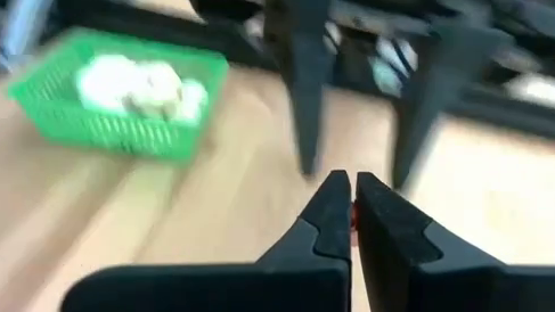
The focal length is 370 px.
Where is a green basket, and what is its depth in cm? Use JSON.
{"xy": [79, 126], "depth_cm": 30.1}
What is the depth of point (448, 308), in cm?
4.8
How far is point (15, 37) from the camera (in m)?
0.40
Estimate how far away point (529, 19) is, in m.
0.16
